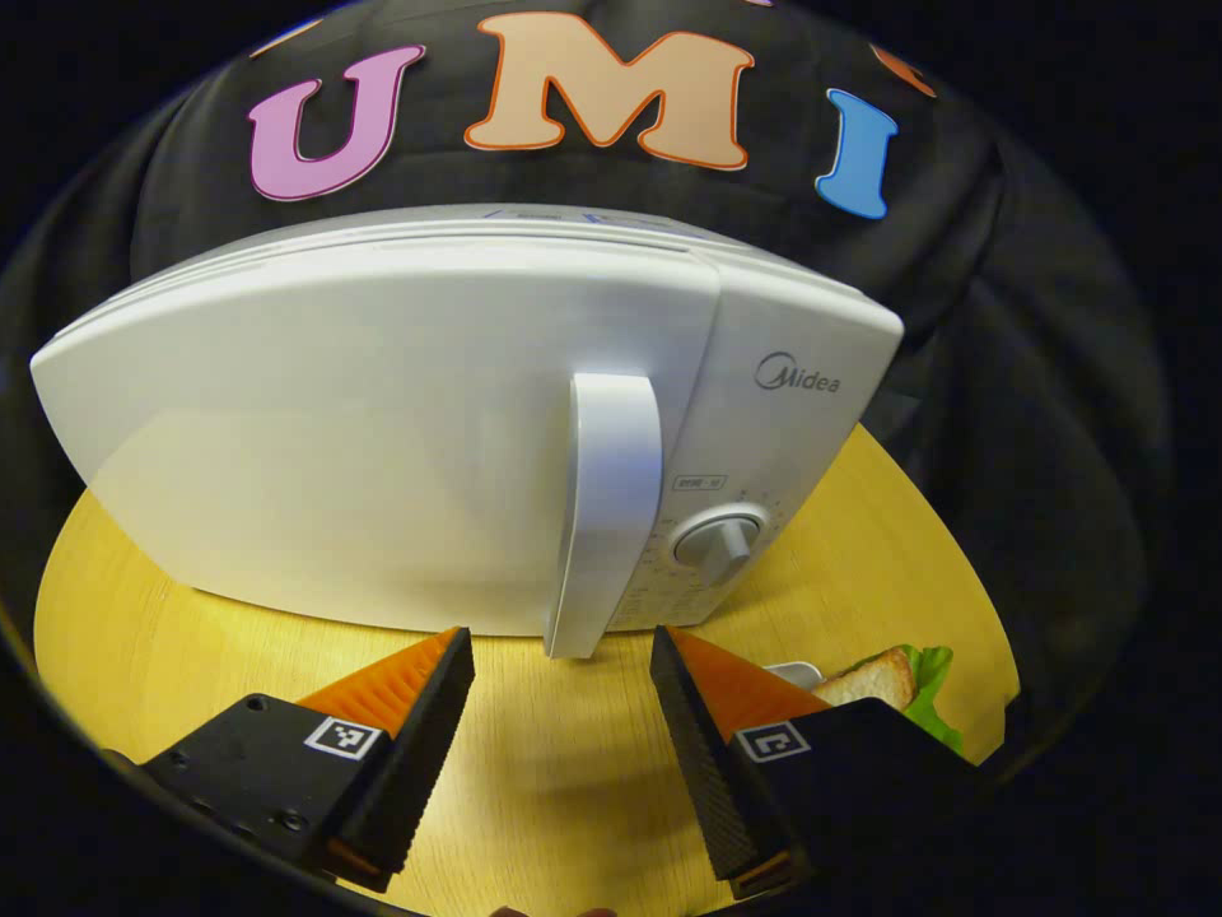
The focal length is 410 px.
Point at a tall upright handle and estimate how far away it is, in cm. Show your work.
Pixel: (607, 510)
Opposite edges: (570, 514), (653, 522)
Span in pixels = sqrt((653 - 570)^2 + (522 - 514)^2) = 83 px
Physical span ≈ 2.0 cm
Depth = focal length * physical span / span in pixels = 410 * 2.0 / 83 = 9.9 cm
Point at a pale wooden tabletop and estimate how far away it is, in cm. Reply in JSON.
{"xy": [541, 752], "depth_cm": 18.0}
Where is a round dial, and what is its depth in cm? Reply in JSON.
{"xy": [719, 538], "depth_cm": 14.4}
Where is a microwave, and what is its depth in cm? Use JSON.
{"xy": [414, 433], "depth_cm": 10.8}
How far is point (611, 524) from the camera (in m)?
0.096
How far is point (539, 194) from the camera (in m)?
0.379
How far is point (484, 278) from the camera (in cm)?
7.7
